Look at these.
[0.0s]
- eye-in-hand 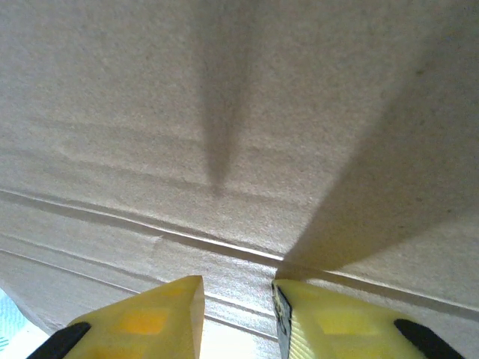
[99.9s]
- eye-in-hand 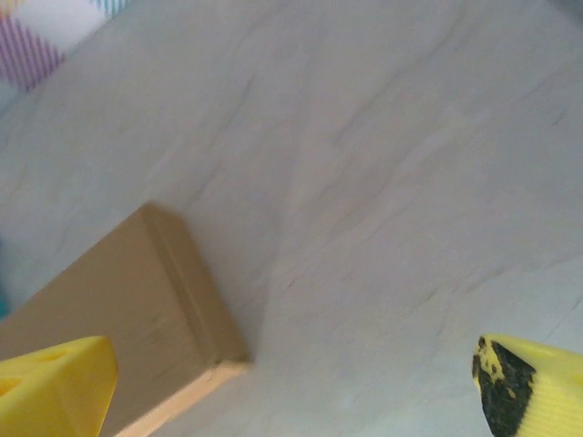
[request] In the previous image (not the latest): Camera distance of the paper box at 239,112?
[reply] 0.056 metres
